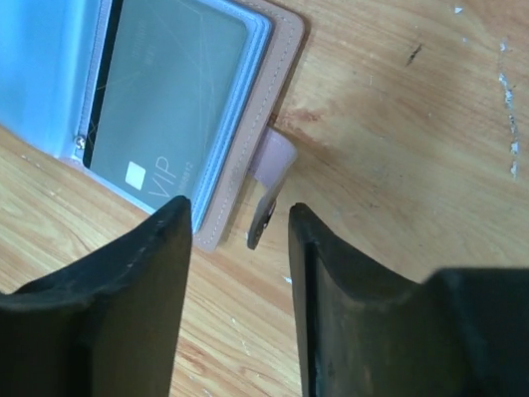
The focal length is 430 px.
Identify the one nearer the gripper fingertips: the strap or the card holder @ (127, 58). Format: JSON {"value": "strap"}
